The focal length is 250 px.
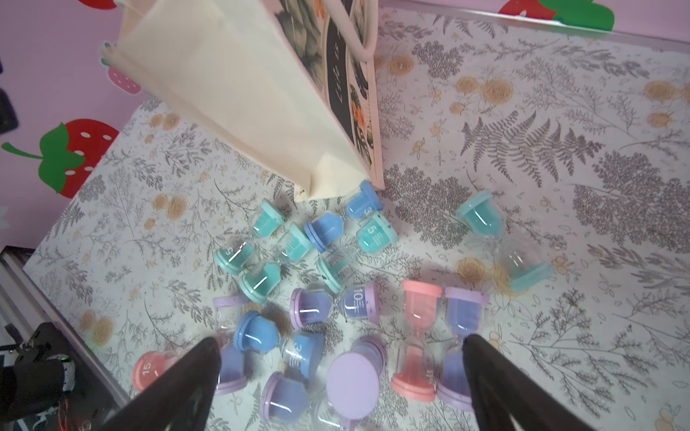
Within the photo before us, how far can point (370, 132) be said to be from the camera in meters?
0.364

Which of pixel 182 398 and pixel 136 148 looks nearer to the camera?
pixel 182 398

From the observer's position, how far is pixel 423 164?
13.68 inches

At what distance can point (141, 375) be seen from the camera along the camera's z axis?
0.305 m

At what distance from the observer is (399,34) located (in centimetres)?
42.2

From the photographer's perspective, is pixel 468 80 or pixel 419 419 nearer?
pixel 419 419

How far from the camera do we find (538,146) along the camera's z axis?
1.056 feet

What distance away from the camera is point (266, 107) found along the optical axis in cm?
21.1

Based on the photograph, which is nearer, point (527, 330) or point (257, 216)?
point (527, 330)

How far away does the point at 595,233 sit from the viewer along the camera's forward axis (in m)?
0.282

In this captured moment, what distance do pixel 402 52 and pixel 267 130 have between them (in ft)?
1.000

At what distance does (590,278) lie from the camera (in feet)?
0.893

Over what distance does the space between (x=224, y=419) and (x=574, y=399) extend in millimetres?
386

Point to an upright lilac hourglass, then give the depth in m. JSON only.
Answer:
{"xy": [352, 381], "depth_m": 0.204}

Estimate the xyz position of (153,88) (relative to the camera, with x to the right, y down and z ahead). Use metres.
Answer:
(-0.121, -0.075, 0.152)

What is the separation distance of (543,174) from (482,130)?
0.091 m

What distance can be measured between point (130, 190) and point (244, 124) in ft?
1.313

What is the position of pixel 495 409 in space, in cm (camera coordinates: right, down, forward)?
(4.9, 5.9, 8.3)
